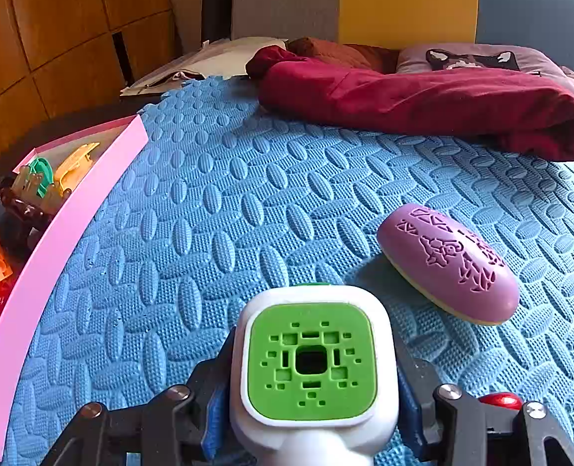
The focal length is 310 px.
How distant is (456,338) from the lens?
0.373ft

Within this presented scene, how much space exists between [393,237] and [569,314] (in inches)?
4.50

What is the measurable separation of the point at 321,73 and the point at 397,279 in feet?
0.636

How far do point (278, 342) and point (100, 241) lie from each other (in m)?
0.163

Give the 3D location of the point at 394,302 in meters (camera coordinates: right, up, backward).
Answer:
(0.049, -0.031, -0.130)

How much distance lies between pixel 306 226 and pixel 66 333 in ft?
0.506

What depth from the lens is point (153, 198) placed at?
20.5 centimetres

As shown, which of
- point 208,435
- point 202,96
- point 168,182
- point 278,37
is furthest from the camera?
point 278,37

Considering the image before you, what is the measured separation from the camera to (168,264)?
6.33 inches

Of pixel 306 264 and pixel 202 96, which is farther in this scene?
pixel 202 96

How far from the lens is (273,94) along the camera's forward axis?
0.806ft

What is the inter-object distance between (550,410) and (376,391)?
9.9cm

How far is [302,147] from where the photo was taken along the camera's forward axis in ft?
0.748

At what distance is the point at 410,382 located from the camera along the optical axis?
0.074m

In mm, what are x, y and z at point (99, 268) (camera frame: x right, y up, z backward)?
(-118, -20, -164)

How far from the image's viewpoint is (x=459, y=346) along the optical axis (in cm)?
11.1

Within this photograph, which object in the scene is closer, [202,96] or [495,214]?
[495,214]

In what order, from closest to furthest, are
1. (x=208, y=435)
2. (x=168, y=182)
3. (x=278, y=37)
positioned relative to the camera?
(x=208, y=435)
(x=168, y=182)
(x=278, y=37)

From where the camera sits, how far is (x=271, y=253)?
15.8 cm

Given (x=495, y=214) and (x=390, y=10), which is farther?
(x=390, y=10)

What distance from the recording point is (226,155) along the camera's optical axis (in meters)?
0.232

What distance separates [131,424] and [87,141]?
0.988ft

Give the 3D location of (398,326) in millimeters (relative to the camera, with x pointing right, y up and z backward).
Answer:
(48, -41, -121)
